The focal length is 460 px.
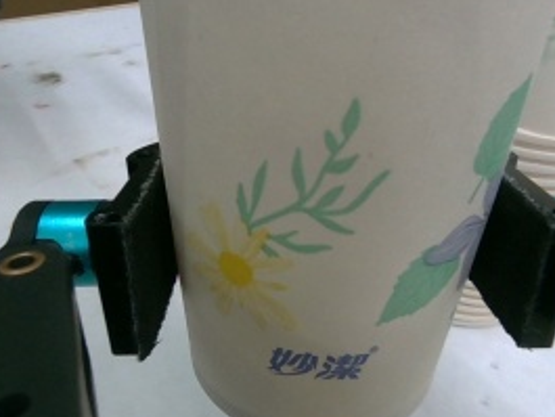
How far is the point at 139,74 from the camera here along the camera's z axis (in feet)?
1.353

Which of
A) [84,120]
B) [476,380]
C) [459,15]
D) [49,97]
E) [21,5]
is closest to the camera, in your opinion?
[459,15]

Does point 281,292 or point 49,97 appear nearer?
point 281,292

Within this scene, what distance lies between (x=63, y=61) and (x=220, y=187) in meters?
0.427

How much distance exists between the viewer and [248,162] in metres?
0.063

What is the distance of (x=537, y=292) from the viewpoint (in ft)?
0.249

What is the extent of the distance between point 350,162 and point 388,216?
1.1 centimetres

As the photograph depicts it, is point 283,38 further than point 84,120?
No

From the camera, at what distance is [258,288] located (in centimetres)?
7.5

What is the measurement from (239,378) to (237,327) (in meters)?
0.013

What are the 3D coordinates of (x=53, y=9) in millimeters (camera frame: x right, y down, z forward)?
(-875, -778, 1753)

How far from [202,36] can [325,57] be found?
0.016 meters

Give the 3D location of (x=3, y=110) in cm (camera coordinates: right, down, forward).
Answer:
(-20.9, -7.5, 34.4)

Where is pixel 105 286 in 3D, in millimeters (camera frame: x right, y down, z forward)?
(-29, 13, 77)

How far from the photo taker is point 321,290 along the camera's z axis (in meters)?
0.072

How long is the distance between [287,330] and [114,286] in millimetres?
30

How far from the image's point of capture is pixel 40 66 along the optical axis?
1.361ft

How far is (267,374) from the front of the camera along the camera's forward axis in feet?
0.279

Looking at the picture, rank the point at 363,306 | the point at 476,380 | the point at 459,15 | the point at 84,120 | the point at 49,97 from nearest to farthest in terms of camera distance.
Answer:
the point at 459,15 < the point at 363,306 < the point at 476,380 < the point at 84,120 < the point at 49,97

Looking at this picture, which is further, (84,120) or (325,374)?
(84,120)

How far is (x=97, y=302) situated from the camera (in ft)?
0.684

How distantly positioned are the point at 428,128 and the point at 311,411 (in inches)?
2.31

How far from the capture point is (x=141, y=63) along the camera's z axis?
43.3 cm
